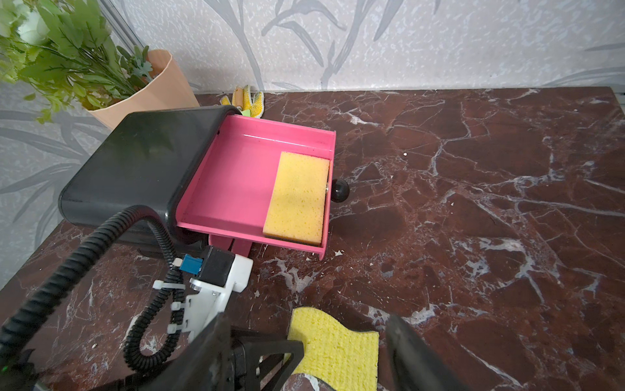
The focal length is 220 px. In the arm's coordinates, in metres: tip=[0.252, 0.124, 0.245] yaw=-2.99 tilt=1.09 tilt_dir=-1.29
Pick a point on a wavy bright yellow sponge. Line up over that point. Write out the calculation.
Wavy bright yellow sponge: at (339, 360)
Going straight down, the gripper lands at: (350, 348)
Gap right in the picture ≈ -0.014 m
Gap up in the picture ≈ -0.011 m
Picture right, in the arm's axes = (cos(yaw), sin(yaw)) = (cos(-2.99), sin(-2.99)) = (-0.989, -0.151)
Picture up, in the arm's axes = (-sin(yaw), cos(yaw)) = (0.151, -0.989)
Move = gap right * picture right + gap up * picture up = -0.014 * (-0.989, -0.151) + (-0.011) * (0.151, -0.989) = (0.012, 0.013) m
New position = tip + move = (0.252, 0.124) + (0.012, 0.013) = (0.264, 0.137) m
Distance to move = sqrt(0.012^2 + 0.013^2) = 0.018 m
Lined up to begin with (within 0.02 m)? 0.018 < 0.02, so yes
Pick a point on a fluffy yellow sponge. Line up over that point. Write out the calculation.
Fluffy yellow sponge: at (294, 222)
Going straight down, the gripper lands at: (350, 348)
Gap right in the picture ≈ -0.047 m
Gap up in the picture ≈ 0.117 m
Picture right, in the arm's axes = (cos(yaw), sin(yaw)) = (cos(-2.99), sin(-2.99)) = (-0.989, -0.151)
Picture up, in the arm's axes = (-sin(yaw), cos(yaw)) = (0.151, -0.989)
Move = gap right * picture right + gap up * picture up = -0.047 * (-0.989, -0.151) + 0.117 * (0.151, -0.989) = (0.064, -0.109) m
New position = tip + move = (0.252, 0.124) + (0.064, -0.109) = (0.316, 0.015) m
Distance to move = sqrt(0.064^2 + (-0.109)^2) = 0.126 m
Lined up to begin with (within 0.02 m)? 0.126 >= 0.02, so no
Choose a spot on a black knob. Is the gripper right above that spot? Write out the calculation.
Black knob: at (339, 194)
Going straight down, the gripper lands at: (350, 348)
Gap right in the picture ≈ 0.009 m, after correcting for the viewing angle (in raw pixels, the point is left of the landing spot)
Gap up in the picture ≈ 0.154 m
Picture right, in the arm's axes = (cos(yaw), sin(yaw)) = (cos(-2.99), sin(-2.99)) = (-0.989, -0.151)
Picture up, in the arm's axes = (-sin(yaw), cos(yaw)) = (0.151, -0.989)
Move = gap right * picture right + gap up * picture up = 0.009 * (-0.989, -0.151) + 0.154 * (0.151, -0.989) = (0.014, -0.154) m
New position = tip + move = (0.252, 0.124) + (0.014, -0.154) = (0.266, -0.030) m
Distance to move = sqrt(0.014^2 + (-0.154)^2) = 0.155 m
Lined up (within 0.02 m)? 0.155 >= 0.02, so no
